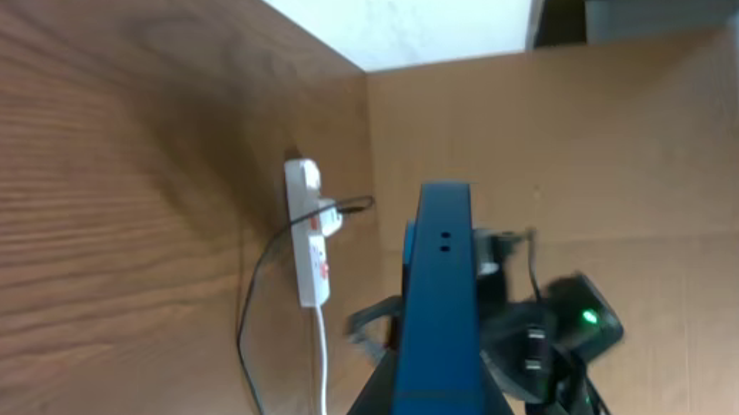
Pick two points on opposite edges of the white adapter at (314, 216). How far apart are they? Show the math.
Real size ≈ 20.4 cm
Opposite edges: (308, 161), (325, 301)
Apparent size = √((325 - 308)² + (301 - 161)²) = 141 px
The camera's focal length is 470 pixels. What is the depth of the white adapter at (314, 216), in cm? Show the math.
Depth = focal length · real size / apparent size = 470 · 20.4 / 141 = 68.0 cm
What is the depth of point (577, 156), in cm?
96.4
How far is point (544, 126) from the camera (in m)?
0.973
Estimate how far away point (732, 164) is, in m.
0.906
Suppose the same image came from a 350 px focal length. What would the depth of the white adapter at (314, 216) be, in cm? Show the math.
Depth = focal length · real size / apparent size = 350 · 20.4 / 141 = 50.6 cm
